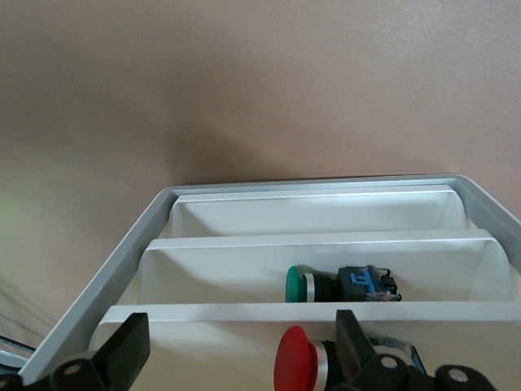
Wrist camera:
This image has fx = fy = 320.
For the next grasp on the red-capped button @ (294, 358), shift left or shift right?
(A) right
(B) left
(A)
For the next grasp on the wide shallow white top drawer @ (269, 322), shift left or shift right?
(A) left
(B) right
(B)
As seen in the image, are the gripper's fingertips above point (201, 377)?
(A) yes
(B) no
(A)
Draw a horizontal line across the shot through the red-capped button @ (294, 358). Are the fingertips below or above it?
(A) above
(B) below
(A)
